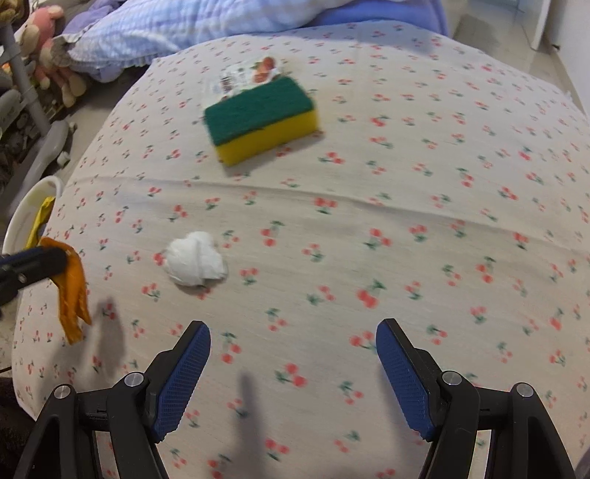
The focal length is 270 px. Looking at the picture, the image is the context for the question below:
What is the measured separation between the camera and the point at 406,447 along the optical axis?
0.384ft

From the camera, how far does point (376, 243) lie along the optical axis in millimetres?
170

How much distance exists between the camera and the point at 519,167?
0.597ft

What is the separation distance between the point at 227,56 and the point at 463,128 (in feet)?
1.040

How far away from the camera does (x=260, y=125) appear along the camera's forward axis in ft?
0.625

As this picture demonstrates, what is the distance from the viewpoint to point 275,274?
0.170 m

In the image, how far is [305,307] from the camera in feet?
0.523

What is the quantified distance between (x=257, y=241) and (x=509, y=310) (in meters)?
0.179

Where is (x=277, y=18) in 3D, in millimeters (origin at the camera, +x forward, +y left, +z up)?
(297, 30, 336)

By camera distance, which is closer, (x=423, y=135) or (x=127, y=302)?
(x=127, y=302)

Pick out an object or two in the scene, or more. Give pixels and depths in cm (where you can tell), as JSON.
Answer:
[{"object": "crumpled white tissue", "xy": [195, 264], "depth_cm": 16.2}, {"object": "cherry-print tablecloth", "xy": [405, 206], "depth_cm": 17.9}, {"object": "white trash bin", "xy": [25, 210]}, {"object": "printed wrapper", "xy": [250, 77], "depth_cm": 25.5}, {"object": "green-and-yellow sponge", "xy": [261, 120], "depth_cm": 19.1}]

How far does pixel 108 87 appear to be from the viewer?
3.553ft

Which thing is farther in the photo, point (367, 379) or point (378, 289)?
point (378, 289)

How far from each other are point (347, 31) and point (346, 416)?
1.411ft

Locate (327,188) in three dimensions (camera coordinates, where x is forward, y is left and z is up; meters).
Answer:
(0.191, -0.021, 0.042)

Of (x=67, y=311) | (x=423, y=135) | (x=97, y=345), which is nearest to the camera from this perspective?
(x=67, y=311)

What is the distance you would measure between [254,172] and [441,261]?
152mm

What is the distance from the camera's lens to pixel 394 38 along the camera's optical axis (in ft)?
0.889
